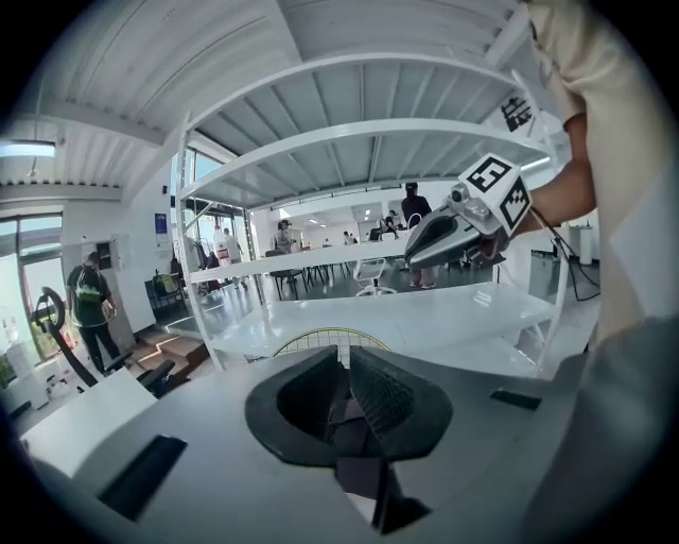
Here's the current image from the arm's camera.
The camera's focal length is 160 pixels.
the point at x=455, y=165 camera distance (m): 0.755
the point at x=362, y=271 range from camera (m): 2.016
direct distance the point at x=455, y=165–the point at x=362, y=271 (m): 1.490
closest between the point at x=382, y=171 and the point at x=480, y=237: point at x=480, y=237
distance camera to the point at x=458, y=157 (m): 0.654
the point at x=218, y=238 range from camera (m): 0.735
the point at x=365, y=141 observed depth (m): 0.540
